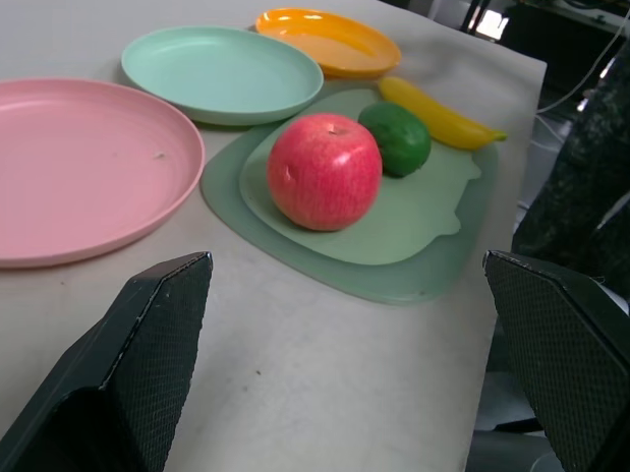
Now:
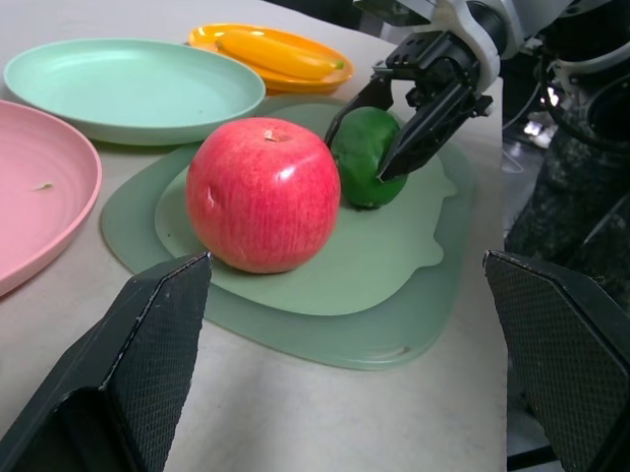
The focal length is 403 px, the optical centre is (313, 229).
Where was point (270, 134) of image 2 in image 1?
[332, 128]
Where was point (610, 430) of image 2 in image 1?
on the gripper
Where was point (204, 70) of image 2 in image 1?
[270, 56]
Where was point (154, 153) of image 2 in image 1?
[237, 130]
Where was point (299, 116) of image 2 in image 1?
[350, 101]
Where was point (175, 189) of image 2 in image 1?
[253, 162]
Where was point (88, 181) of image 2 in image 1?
[192, 154]
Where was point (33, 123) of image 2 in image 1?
[147, 105]
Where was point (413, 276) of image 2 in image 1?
[433, 241]
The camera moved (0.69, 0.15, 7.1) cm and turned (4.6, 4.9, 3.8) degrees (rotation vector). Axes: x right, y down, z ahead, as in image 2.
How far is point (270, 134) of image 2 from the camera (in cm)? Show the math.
Same point in image 1: (332, 128)
Lens distortion: small
Corrected for the turn = (332, 128) rotated by (-4.6, -4.9, -3.8) degrees = (292, 162)
Shift in y = 162 - 134 = 28 px
Pixels from centre = 162 - 229 = -67 px
Depth = (focal length * move down - pixels from centre * move ahead) / shift = (403 * 0.15 - (-67) * 7.1) / 28 = (60.45 - (-475.7)) / 28 = 536.15 / 28 = 19.1 cm
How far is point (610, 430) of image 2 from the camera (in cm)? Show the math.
Same point in image 1: it moves with the camera, so can't triangulate
Depth by eye ~ 6.0 cm
